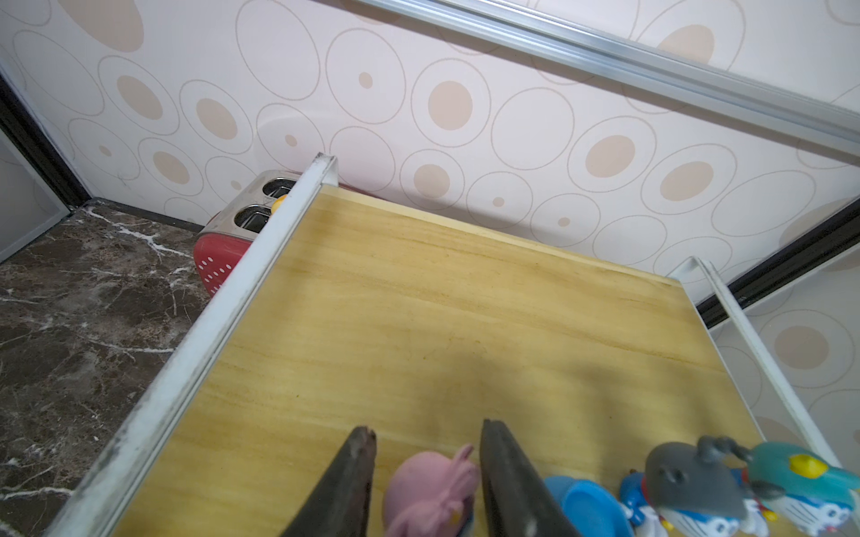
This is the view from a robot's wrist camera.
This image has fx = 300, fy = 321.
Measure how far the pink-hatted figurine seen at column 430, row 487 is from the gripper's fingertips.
13 mm, roughly.
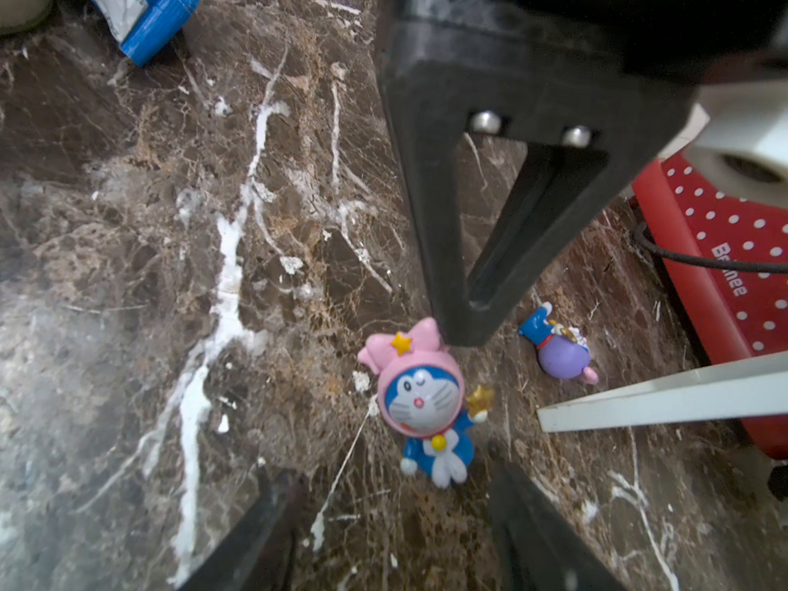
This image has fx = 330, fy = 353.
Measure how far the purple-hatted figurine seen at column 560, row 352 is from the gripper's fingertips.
134 mm, roughly.
